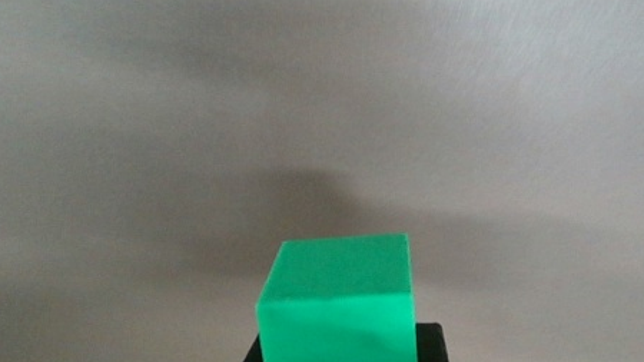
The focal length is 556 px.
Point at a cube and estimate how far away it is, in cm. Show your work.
Pixel: (339, 338)
Endpoints: (259, 340), (413, 329)
Apparent span = √((413 - 259)² + (340 - 329)²) = 154 px
Actual span ≈ 3.5 cm
Distance from the camera = focal length · actual span / apparent span = 556 · 3.5 / 154 = 12.6 cm
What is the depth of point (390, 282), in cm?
12.8
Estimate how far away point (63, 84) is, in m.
0.21
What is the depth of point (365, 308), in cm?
12.1
